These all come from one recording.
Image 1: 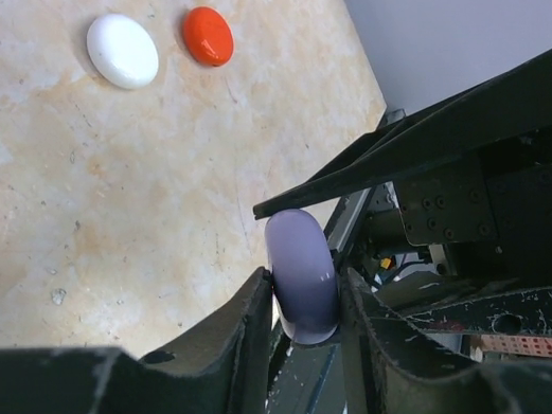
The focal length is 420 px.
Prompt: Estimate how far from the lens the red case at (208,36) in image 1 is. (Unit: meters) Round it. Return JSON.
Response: {"value_m": 0.36}

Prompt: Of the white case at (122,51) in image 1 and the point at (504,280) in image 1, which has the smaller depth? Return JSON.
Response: {"value": "point at (504,280) in image 1"}

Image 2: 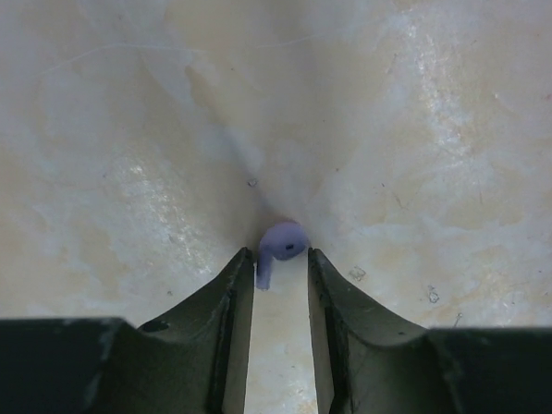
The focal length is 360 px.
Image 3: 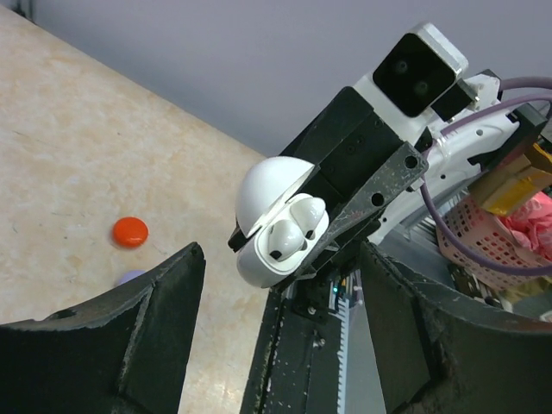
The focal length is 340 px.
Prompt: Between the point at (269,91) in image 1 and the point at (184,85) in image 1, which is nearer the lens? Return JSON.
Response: {"value": "point at (184,85) in image 1"}

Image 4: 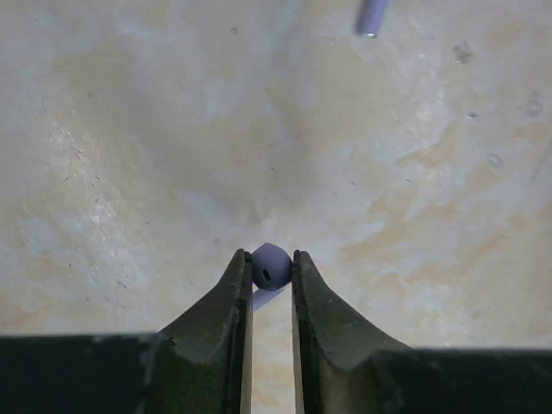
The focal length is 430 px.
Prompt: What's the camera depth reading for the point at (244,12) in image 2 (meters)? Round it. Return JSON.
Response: {"value_m": 0.11}

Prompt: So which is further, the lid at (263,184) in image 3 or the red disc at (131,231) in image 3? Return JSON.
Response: {"value": "red disc"}

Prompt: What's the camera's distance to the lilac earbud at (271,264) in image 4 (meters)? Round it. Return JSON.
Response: {"value_m": 0.14}

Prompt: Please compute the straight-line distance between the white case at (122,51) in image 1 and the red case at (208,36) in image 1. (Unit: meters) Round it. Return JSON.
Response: {"value_m": 0.09}

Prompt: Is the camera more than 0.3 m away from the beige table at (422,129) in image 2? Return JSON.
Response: {"value": false}

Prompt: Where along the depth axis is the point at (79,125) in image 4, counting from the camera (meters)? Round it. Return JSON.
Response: {"value_m": 0.15}

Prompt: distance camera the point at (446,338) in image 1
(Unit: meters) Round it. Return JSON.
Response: {"value_m": 0.71}

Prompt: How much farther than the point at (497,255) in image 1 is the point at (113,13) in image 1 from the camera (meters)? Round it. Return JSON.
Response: {"value_m": 0.11}

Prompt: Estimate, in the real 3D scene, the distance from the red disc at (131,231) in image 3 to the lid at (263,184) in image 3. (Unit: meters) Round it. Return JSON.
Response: {"value_m": 0.42}

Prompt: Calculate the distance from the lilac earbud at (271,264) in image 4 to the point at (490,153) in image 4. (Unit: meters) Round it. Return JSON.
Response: {"value_m": 0.10}

